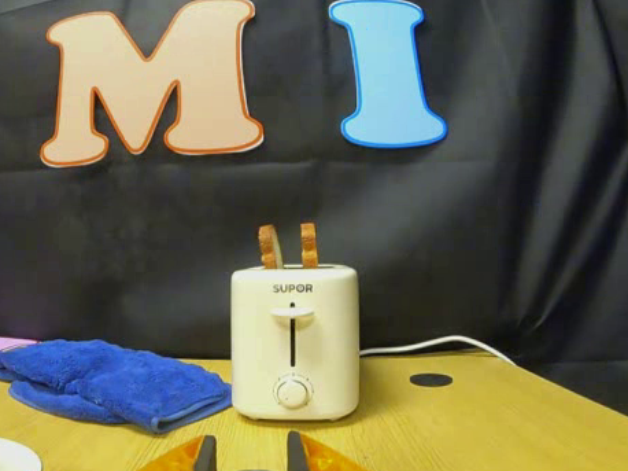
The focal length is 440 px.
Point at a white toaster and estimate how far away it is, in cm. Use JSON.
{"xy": [295, 302], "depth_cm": 42.6}
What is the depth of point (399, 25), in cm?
68.6
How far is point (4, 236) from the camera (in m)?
0.746
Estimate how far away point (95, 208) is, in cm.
73.9
